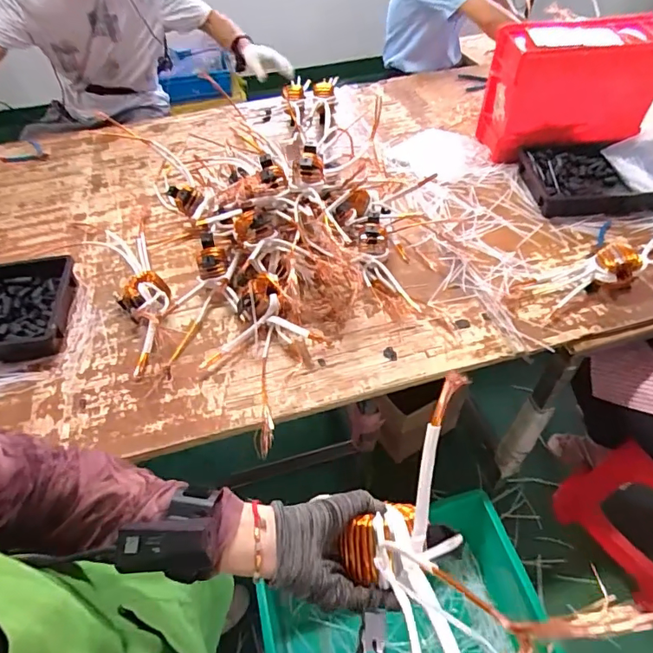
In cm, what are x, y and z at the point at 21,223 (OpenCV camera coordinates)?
(-75.2, -25.5, 118.2)

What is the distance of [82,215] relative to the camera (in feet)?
3.876

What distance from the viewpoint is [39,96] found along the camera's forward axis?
1673mm

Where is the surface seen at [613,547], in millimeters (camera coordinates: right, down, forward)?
(727, 560, 1216)

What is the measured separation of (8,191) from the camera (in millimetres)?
1272

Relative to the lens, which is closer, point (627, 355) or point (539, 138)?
point (627, 355)

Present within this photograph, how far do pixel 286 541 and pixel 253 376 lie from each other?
50.3cm

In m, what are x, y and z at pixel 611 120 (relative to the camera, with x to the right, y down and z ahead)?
(0.705, -0.508, 1.186)

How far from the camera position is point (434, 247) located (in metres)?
1.061

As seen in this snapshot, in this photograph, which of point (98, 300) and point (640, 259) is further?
point (98, 300)

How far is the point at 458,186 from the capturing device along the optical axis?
1.221m

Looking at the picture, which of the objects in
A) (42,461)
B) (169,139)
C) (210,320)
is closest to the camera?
(42,461)

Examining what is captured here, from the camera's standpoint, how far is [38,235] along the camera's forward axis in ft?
3.785

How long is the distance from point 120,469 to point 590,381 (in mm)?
1006

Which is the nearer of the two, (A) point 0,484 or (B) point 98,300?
(A) point 0,484

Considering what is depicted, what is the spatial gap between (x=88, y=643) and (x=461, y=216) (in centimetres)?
107.2

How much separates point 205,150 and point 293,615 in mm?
1224

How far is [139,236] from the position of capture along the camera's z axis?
1.119 metres

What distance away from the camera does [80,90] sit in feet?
5.115

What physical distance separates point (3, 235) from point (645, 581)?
1747 millimetres

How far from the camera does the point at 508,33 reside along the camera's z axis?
1149 mm

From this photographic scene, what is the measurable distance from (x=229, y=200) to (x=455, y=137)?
675 millimetres

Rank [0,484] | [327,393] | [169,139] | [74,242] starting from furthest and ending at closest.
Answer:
[169,139]
[74,242]
[327,393]
[0,484]
